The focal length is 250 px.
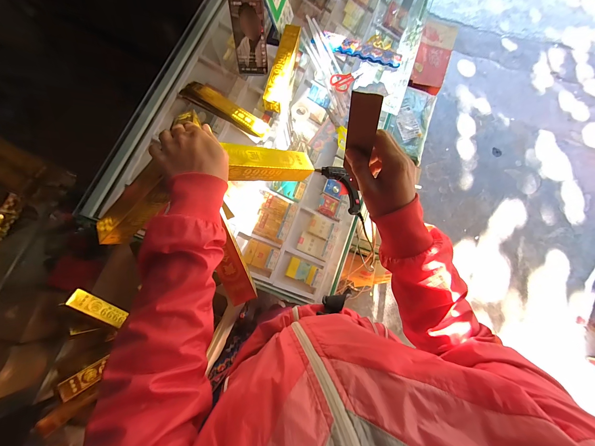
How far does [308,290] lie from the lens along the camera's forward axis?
2.361 ft

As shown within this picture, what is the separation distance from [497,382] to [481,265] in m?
1.37

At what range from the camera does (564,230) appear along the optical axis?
131.6 cm

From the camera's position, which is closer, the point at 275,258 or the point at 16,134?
the point at 275,258

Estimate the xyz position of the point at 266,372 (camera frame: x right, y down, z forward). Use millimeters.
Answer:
(-32, 150, 252)

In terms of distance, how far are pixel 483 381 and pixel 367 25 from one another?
1065mm

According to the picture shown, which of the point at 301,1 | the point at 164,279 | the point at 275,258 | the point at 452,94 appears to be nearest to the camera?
the point at 164,279

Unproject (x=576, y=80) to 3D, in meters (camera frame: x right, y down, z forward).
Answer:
(1.743, -0.888, 1.563)

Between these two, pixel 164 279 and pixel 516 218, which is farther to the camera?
pixel 516 218

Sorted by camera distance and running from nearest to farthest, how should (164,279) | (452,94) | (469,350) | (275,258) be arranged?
(164,279) < (469,350) < (275,258) < (452,94)

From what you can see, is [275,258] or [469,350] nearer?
[469,350]

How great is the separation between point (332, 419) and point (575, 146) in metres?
2.09

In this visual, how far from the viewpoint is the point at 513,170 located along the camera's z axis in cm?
139.7

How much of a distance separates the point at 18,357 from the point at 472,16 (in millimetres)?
2849

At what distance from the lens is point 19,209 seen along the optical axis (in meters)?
0.55

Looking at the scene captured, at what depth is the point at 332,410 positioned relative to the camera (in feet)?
0.65

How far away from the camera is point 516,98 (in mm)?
1524

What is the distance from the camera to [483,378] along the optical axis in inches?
7.74

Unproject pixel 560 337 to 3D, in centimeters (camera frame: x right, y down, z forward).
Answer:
(129.7, 56.6, 123.5)

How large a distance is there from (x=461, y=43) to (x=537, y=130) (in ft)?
2.48

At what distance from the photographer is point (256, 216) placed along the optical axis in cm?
69.5

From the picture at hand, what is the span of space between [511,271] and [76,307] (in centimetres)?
179.4

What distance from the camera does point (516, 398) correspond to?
182 mm
